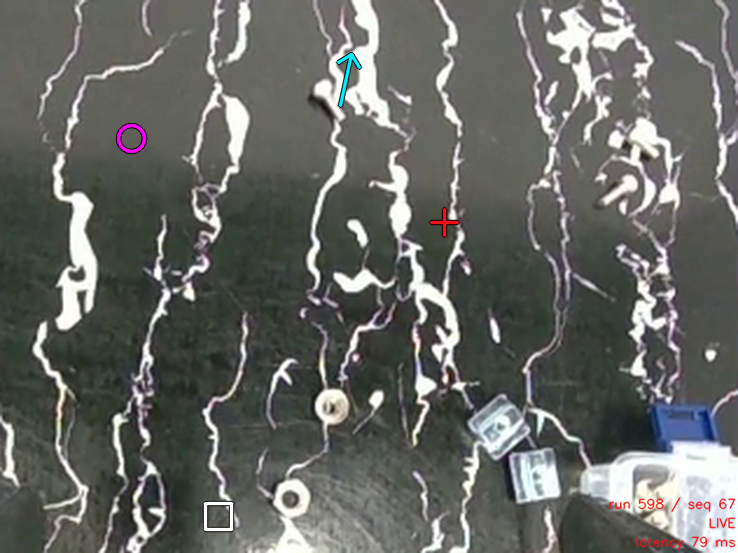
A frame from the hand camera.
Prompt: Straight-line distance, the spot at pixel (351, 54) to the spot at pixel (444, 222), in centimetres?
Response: 8.0

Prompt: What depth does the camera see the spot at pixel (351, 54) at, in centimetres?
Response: 39.4

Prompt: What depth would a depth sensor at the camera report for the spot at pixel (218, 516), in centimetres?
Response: 33.0

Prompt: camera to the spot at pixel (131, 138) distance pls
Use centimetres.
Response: 35.8

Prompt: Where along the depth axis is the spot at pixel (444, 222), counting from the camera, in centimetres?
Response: 38.7

